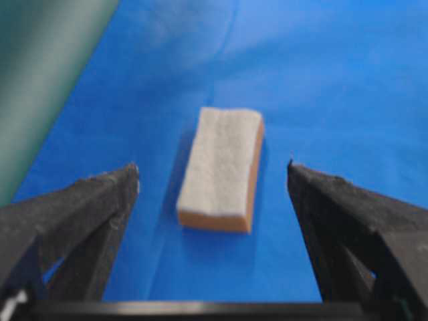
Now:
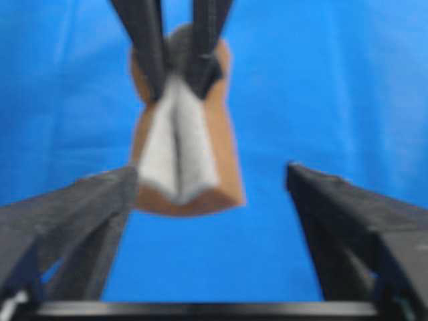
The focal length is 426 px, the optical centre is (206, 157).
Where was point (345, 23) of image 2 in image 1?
out of view
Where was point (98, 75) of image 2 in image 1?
[250, 63]
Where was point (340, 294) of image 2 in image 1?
on the gripper
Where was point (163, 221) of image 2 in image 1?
hidden
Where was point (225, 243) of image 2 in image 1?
hidden
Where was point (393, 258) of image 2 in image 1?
on the gripper
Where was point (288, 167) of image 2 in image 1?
on the gripper
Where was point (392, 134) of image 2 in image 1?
out of view
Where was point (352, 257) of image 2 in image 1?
on the gripper
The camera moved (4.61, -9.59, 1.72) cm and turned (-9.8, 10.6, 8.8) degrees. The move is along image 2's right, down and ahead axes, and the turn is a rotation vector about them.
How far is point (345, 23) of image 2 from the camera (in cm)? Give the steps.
Same point in image 1: out of view, so can't triangulate
Estimated depth ≈ 40.1 cm
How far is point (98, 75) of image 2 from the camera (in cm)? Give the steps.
Same point in image 1: (250, 63)
Lens distortion: small
Without the rotation = (250, 63) rotated by (9.8, -10.6, -8.8) degrees = (150, -17)
Parallax in y = -17 − 75 = -92 px
Pixels from centre = -17 − 157 = -174 px
Depth = (focal length × move down − pixels from centre × move ahead) ÷ parallax = (426 × (-9.59) − (-174) × 1.72) ÷ (-92) = (-4085.34 − (-299.28)) ÷ (-92) = -3786.06 ÷ (-92) = 41.2 cm
